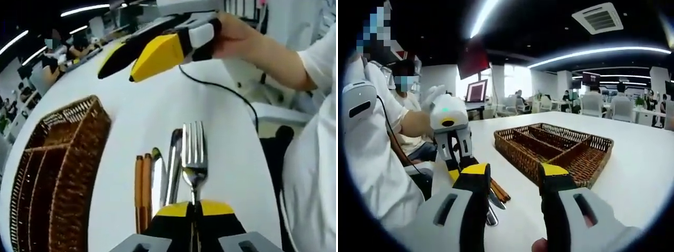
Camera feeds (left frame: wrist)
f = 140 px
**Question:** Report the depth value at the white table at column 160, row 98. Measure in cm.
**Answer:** 23.6

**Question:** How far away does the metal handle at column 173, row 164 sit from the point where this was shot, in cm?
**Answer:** 14.7

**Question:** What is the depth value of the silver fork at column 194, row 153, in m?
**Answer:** 0.145

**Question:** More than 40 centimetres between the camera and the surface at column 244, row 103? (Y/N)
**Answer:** N.

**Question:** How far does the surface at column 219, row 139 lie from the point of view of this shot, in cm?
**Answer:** 15.7

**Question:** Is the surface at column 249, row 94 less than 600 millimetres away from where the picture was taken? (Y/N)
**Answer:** N.

